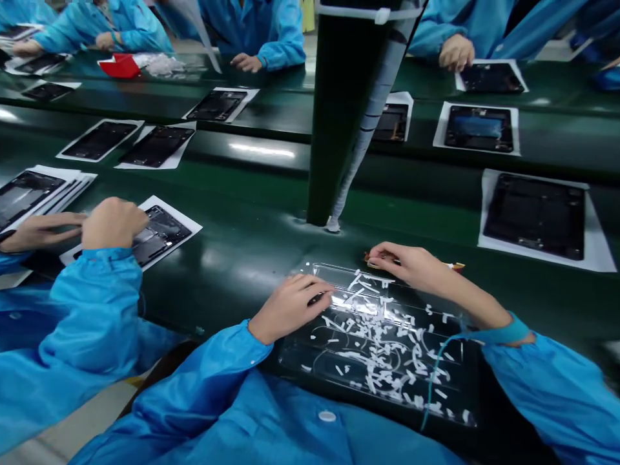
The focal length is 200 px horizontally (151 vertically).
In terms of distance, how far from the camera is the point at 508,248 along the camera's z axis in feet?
1.509

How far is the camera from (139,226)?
31.4cm

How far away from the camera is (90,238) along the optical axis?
9.86 inches

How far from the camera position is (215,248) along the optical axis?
0.438 meters

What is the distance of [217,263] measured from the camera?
41.6 centimetres

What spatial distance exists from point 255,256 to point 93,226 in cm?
27.7

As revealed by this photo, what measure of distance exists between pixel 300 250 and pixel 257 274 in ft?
0.366

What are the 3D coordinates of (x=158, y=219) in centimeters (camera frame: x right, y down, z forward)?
(-38.0, -4.1, 45.3)

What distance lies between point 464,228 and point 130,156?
96.5cm

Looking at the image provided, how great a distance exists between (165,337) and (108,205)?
47.9cm

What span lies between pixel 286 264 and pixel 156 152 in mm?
642

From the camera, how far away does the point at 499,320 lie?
0.885ft

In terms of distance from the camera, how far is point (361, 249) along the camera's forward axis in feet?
1.429

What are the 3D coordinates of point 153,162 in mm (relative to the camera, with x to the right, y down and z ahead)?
(-485, -287, 560)

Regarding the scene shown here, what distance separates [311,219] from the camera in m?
0.427

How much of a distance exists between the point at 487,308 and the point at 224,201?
20.37 inches

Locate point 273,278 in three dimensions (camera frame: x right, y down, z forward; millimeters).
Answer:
(-76, 123, 396)

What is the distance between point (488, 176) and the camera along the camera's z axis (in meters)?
0.552

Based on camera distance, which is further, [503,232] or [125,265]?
[503,232]
